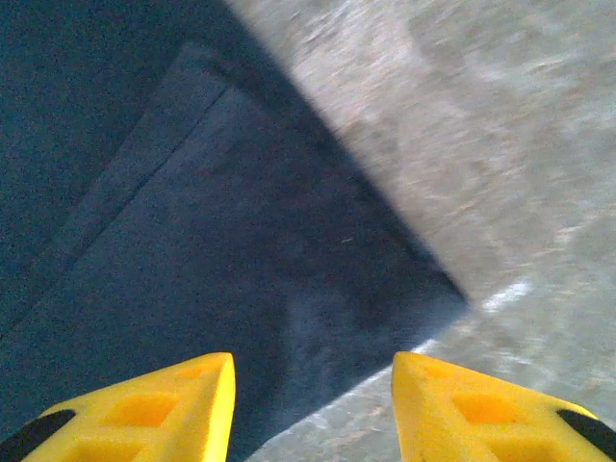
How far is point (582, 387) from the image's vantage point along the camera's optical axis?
0.145 meters

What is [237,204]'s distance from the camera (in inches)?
5.76

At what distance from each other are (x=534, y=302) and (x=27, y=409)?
0.759 feet

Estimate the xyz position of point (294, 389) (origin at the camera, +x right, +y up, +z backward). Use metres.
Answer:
(-0.008, -0.069, -0.159)

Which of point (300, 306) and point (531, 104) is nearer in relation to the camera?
point (531, 104)

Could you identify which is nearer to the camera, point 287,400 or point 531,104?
point 531,104

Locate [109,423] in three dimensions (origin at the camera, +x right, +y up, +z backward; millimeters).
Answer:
(-34, -33, -63)

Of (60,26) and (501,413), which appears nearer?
(501,413)

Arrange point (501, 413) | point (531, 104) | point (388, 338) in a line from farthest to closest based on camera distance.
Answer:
point (388, 338) > point (531, 104) > point (501, 413)

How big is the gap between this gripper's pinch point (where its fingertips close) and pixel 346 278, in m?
0.057

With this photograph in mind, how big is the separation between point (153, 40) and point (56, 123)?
53 mm

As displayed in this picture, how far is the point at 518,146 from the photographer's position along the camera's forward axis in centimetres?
13.0

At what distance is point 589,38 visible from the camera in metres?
0.121

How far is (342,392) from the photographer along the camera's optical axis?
0.157 metres

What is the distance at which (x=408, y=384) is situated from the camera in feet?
0.257

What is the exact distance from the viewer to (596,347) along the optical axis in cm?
14.1

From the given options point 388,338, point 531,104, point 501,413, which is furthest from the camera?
point 388,338

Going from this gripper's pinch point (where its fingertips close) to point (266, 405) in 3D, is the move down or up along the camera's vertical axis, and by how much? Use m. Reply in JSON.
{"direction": "down", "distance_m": 0.042}

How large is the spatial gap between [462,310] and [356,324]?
0.135 feet

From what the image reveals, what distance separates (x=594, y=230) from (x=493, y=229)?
0.035 m

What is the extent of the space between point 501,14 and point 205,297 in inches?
5.88

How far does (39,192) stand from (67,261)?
1.22 inches

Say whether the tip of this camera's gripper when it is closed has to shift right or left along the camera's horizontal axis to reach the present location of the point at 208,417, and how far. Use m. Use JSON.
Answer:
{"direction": "left", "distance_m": 0.021}

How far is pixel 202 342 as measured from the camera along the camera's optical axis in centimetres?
16.0

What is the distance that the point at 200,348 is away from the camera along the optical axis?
0.161 meters

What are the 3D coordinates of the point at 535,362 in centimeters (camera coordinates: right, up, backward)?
(8.7, -5.2, -14.5)

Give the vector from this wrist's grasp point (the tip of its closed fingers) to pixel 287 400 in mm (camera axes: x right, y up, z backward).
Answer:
(-11, -39, -67)
